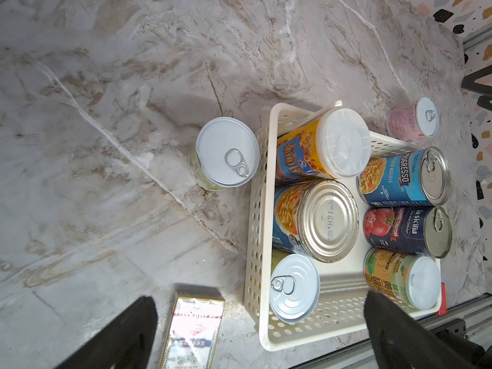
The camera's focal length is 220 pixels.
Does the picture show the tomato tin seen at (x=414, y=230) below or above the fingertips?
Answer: Above.
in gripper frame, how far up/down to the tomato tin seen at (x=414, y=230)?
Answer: Down by 12.0 centimetres.
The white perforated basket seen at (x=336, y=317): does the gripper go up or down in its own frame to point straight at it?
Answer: Down.
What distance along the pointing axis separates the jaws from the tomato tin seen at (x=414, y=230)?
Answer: 19.9 centimetres.
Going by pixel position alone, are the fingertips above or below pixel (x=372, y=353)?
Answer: Above.
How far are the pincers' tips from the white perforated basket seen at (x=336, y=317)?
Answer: 25.3 centimetres.
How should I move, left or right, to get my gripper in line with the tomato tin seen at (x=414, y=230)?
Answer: Right.
